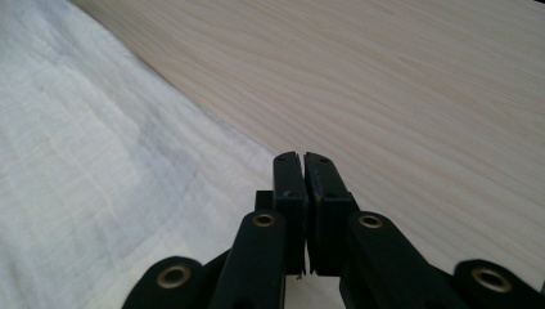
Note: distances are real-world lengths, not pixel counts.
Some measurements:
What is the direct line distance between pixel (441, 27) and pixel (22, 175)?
Looks like 33 cm.
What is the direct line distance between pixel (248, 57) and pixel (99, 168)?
Looks like 13 cm.
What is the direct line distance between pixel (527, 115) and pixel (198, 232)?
Looks like 23 cm.
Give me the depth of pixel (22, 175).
17 cm.
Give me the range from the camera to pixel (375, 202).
Close to 15 cm.
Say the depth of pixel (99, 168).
Pixel (99, 168) sits about 17 cm away.
